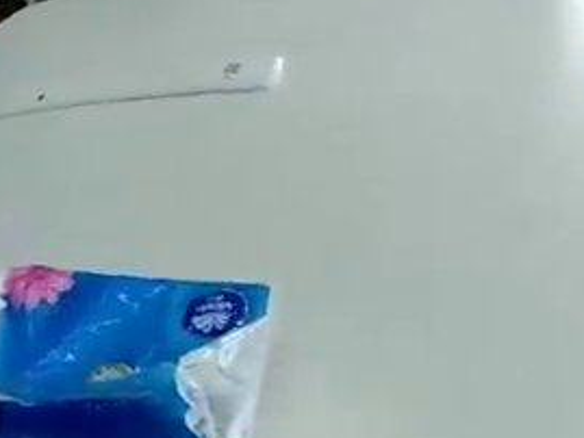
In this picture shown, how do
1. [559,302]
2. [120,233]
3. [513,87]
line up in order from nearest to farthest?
[559,302], [120,233], [513,87]

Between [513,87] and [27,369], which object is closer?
[27,369]

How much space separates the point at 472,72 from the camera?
327 mm

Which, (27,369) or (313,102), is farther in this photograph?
(313,102)

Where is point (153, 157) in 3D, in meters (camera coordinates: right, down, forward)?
(-0.088, -0.041, 0.283)

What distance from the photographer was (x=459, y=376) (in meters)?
0.155

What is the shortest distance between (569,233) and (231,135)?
0.683 ft

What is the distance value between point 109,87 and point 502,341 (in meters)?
0.370

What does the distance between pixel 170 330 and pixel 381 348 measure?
7.9 centimetres

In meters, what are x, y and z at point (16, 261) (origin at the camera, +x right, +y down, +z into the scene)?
(-0.155, 0.023, 0.224)

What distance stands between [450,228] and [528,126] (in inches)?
4.67

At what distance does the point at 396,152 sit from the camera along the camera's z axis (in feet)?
0.843

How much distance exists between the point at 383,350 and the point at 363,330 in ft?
0.039

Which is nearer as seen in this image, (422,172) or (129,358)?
(129,358)

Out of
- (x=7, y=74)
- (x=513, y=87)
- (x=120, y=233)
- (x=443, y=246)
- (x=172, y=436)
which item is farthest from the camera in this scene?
(x=7, y=74)

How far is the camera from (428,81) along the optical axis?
31.9 cm

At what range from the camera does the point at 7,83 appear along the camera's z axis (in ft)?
1.531

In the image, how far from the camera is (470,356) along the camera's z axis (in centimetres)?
16.0

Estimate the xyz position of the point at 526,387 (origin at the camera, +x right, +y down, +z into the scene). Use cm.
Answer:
(9.0, 5.9, 14.7)

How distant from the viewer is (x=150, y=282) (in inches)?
6.48

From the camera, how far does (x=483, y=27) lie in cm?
40.2

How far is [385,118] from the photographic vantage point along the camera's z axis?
0.286 m

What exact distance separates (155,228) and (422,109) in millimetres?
186
